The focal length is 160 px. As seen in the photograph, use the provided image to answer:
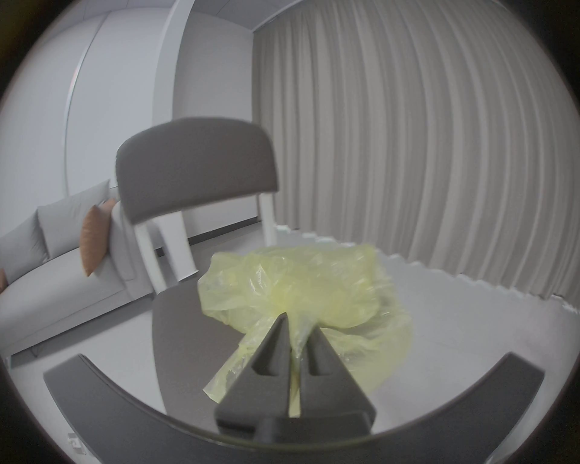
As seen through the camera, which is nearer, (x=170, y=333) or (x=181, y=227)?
(x=170, y=333)

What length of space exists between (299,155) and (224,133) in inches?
49.89

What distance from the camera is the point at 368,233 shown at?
1239 millimetres

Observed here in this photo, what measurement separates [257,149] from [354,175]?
1.07 meters

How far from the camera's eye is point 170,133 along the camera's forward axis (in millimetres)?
242

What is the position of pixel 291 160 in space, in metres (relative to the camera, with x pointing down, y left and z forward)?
(-0.733, -0.014, 1.530)

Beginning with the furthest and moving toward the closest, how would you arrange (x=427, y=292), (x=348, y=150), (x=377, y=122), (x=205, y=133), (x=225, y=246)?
(x=225, y=246) > (x=348, y=150) > (x=377, y=122) > (x=427, y=292) > (x=205, y=133)

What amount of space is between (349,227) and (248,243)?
993 millimetres

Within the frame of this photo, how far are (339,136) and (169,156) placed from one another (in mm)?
1329

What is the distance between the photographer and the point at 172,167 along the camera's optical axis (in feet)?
0.86

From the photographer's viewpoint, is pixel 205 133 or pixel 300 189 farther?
pixel 300 189

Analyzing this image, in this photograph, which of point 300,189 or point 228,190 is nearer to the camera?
point 228,190

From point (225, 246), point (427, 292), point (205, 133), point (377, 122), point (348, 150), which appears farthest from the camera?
point (225, 246)

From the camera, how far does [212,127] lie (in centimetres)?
29.5

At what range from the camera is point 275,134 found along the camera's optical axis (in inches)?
61.48

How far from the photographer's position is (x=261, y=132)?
37.2 centimetres

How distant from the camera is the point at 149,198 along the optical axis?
0.802 feet

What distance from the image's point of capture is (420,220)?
0.91 metres

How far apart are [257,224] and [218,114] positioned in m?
1.45

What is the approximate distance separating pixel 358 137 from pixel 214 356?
58.22 inches

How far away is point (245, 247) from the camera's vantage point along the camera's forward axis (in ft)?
4.85

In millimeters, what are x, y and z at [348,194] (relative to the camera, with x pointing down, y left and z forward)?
(-322, -502, 1266)

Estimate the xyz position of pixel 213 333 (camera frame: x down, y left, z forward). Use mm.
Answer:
(163, 123, 207)
